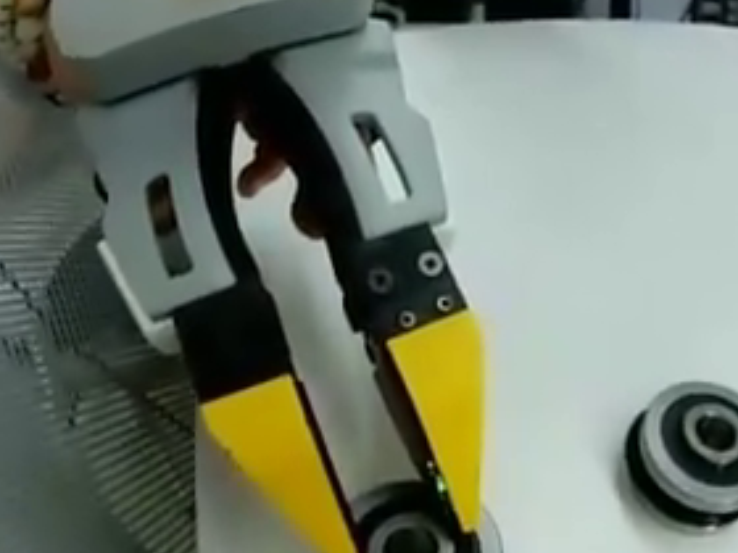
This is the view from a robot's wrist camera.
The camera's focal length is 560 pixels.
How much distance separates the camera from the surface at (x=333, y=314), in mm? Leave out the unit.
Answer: 212
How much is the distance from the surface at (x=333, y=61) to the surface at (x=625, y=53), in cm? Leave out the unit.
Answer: 41.8
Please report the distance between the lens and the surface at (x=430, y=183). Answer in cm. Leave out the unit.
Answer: 12.9
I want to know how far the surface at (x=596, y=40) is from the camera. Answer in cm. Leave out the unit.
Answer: 48.0
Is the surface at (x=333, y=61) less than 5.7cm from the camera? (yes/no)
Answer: no
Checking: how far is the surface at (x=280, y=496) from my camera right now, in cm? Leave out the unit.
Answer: 10.9
